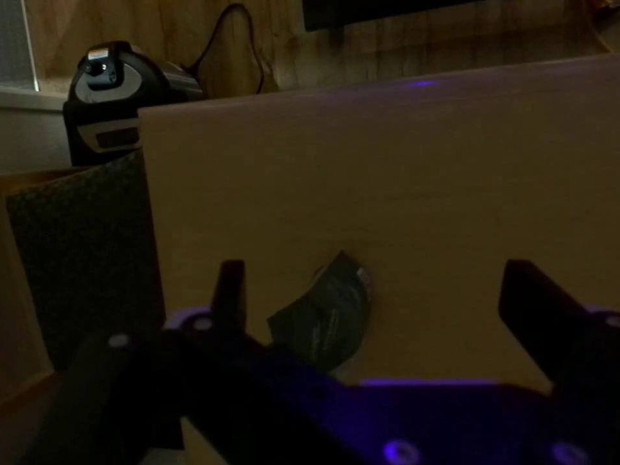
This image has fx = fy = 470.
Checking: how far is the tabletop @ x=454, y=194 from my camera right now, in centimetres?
42.9

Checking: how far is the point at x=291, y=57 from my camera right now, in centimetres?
120.3

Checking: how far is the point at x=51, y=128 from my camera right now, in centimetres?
123.5

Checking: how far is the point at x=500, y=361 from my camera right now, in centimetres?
44.5

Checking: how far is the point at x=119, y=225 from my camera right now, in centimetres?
85.0

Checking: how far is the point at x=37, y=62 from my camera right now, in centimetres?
136.1

